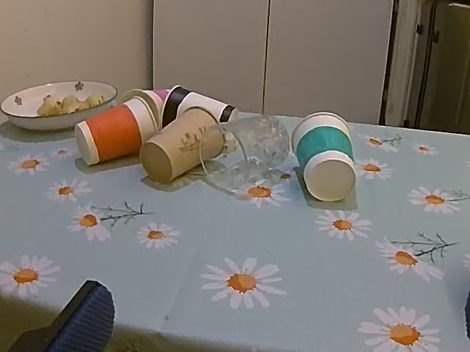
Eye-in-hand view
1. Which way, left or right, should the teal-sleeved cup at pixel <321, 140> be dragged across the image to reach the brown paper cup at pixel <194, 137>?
Left.
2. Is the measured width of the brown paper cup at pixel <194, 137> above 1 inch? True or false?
True.
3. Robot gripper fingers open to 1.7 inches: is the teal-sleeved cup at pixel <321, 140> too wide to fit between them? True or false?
True.
